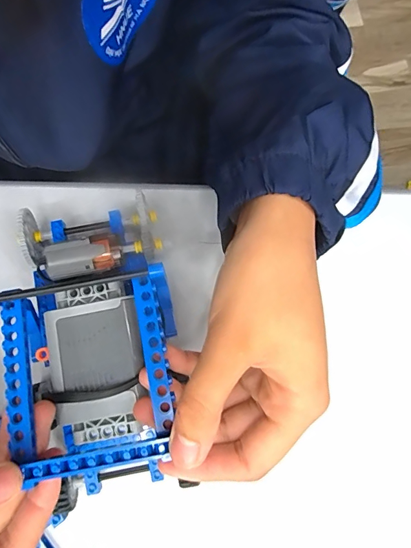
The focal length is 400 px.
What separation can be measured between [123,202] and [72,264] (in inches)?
3.03

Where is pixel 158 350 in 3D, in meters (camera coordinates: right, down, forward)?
(-0.024, 0.038, 0.199)

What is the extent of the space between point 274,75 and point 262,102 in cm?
1.8

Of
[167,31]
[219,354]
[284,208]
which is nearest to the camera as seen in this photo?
[219,354]

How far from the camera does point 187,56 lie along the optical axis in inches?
11.46

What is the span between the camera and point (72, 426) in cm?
22.0

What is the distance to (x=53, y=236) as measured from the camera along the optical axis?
0.860 ft

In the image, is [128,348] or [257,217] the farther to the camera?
[128,348]

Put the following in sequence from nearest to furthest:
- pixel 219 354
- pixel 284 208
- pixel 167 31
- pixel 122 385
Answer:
pixel 219 354, pixel 284 208, pixel 122 385, pixel 167 31

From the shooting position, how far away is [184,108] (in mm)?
297

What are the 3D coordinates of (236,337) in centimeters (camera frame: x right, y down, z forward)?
(1.3, 2.7, 16.9)

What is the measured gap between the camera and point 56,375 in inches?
8.70

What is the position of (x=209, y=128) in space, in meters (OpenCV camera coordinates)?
(0.002, -0.105, 0.282)

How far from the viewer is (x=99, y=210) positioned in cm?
29.2

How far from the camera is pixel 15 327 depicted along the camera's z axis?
20.0 centimetres

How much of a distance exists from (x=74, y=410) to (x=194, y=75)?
0.247m

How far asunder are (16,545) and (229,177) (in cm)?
20.3

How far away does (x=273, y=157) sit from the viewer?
199 millimetres

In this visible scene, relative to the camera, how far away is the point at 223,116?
272mm

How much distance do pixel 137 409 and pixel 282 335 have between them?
3.37 inches

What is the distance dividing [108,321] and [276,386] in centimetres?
10.0

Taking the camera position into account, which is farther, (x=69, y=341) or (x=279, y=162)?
(x=69, y=341)

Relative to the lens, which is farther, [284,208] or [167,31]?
[167,31]
